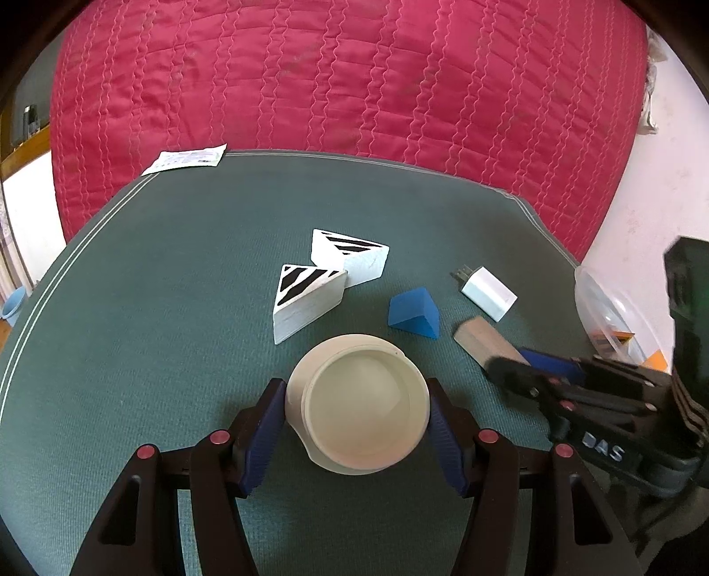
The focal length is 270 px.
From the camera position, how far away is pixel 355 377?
109 mm

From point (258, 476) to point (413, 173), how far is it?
20.23 inches

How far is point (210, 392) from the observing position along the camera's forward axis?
0.131 metres

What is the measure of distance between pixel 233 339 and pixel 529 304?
270 mm

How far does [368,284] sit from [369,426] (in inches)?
5.09

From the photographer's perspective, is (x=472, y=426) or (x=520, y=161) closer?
(x=472, y=426)

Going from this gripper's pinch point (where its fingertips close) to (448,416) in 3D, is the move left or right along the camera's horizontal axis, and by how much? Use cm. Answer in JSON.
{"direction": "right", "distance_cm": 3.3}

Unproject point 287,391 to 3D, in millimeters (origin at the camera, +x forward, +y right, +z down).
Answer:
(108, -29, 34)

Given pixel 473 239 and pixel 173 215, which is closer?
pixel 173 215

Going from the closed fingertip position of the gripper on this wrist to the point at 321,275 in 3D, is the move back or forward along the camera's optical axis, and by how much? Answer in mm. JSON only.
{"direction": "forward", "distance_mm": 33}

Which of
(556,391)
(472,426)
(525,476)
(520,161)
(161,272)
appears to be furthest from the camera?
(520,161)

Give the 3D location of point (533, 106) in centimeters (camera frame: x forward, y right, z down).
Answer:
(39.8, 41.0, -47.4)

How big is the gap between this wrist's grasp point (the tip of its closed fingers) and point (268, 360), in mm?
56

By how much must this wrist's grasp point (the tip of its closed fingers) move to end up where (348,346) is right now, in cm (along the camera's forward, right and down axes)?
(-2.0, -0.3, -2.0)

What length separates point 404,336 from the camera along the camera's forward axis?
0.602 ft

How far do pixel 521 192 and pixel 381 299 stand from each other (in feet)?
2.021

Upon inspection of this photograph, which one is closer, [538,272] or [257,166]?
[538,272]

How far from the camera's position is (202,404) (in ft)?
0.409

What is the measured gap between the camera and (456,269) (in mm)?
254

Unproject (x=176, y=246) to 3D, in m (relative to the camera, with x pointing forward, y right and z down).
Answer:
(0.208, -0.167, -0.060)

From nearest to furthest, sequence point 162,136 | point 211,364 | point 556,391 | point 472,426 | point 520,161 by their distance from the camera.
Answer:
point 472,426
point 556,391
point 211,364
point 162,136
point 520,161

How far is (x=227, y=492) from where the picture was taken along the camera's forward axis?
0.176ft

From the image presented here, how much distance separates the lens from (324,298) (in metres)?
0.170

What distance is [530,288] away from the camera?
26.4 centimetres

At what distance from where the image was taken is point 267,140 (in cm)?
43.5

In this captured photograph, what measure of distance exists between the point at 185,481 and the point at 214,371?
0.086 m

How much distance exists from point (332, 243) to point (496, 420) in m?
0.163
